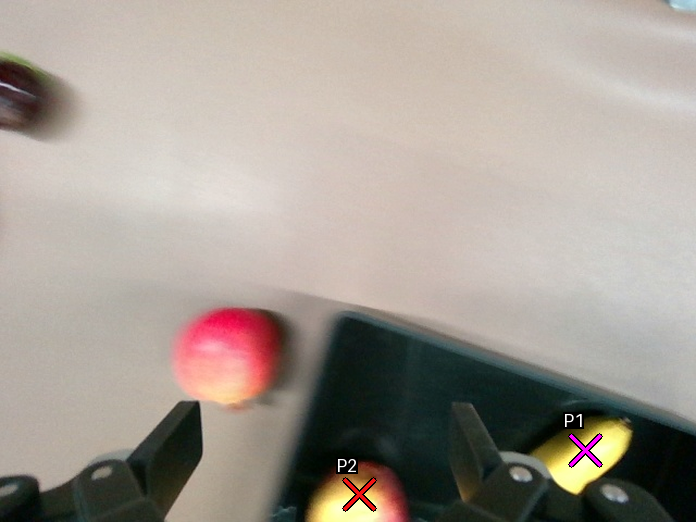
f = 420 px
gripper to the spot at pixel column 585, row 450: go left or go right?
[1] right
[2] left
[1]
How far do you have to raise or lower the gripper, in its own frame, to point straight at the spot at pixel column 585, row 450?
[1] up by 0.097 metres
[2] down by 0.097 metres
[2]
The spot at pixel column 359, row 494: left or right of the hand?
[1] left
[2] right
[2]
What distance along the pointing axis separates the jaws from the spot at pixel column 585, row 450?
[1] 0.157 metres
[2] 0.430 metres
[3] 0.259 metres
[1]
